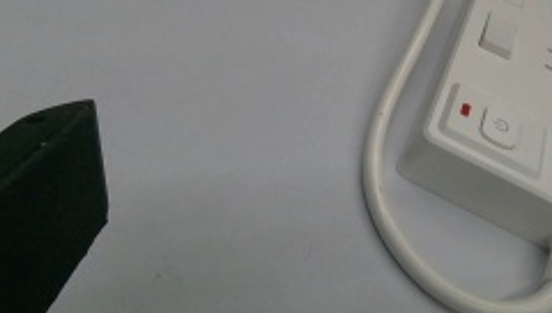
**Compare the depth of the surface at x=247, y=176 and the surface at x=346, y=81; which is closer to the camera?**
the surface at x=247, y=176

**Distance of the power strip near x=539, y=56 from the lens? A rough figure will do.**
21 cm

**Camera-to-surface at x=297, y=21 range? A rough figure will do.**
23 cm

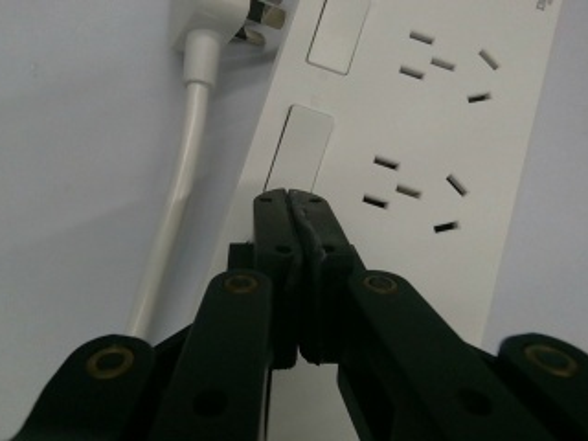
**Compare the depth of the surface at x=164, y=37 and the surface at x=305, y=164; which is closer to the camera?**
the surface at x=305, y=164

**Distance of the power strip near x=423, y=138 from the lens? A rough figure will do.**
13 cm

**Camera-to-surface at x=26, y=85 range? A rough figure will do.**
14 cm

